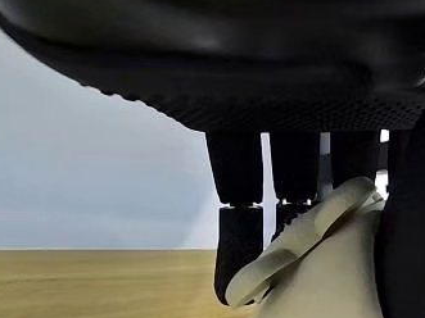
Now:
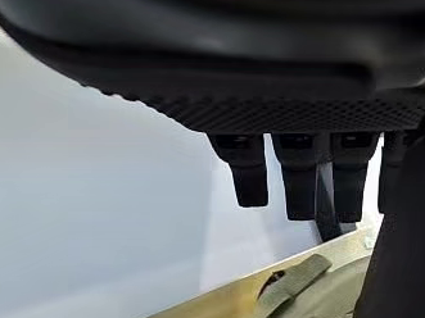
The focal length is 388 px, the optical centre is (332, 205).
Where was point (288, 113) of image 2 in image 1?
on the gripper
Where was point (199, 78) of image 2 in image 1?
on the gripper
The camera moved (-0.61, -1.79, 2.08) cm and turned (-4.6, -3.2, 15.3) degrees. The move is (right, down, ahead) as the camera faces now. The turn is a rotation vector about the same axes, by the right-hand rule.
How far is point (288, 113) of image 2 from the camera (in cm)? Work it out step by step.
Same point in image 1: it moves with the camera, so can't triangulate
Estimated depth ≈ 7.9 cm
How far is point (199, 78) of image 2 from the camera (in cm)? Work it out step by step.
Same point in image 1: it moves with the camera, so can't triangulate
Estimated depth ≈ 6.3 cm
